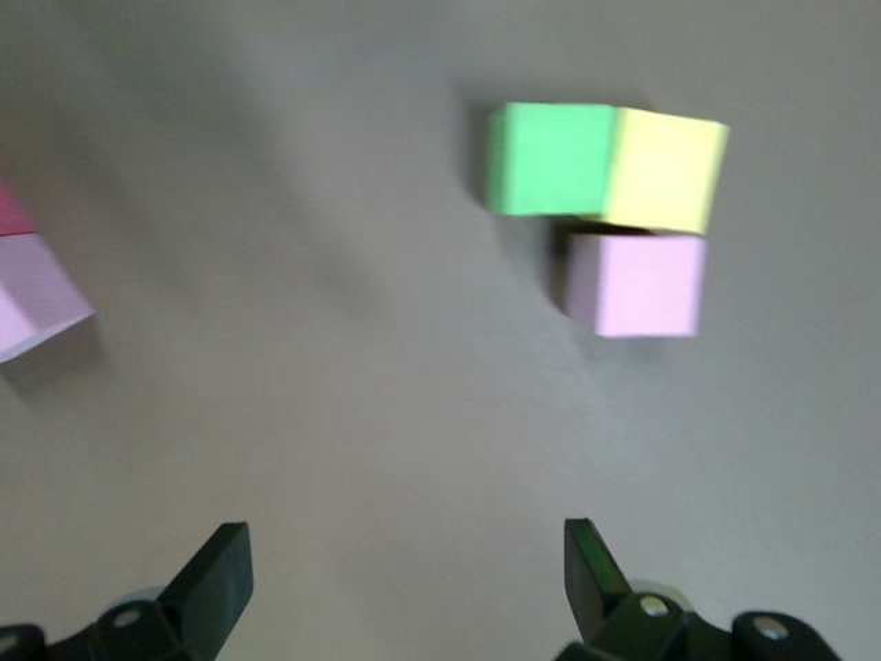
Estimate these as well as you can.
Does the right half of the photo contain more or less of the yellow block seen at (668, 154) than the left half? more
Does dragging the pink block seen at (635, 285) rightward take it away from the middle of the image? yes
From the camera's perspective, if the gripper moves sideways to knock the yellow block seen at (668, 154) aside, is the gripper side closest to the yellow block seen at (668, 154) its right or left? right
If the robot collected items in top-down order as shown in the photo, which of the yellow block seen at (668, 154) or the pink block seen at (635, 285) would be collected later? the pink block
